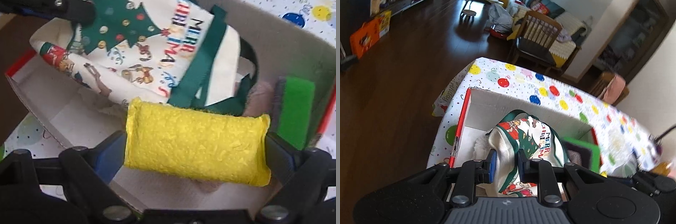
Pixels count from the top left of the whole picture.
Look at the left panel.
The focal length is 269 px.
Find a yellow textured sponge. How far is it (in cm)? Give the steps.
Position in the image: (199, 145)
Endpoints: (195, 179), (203, 112)
Apparent size = sqrt((203 - 195)^2 + (179 - 112)^2) = 67 px
True size: about 3.6 cm
Distance from the camera = focal length * true size / apparent size = 269 * 3.6 / 67 = 14.5 cm
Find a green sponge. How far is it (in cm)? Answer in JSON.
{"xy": [296, 109], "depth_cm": 19.2}
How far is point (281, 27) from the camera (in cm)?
25.8
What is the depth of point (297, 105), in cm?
19.2
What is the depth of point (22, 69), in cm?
23.1
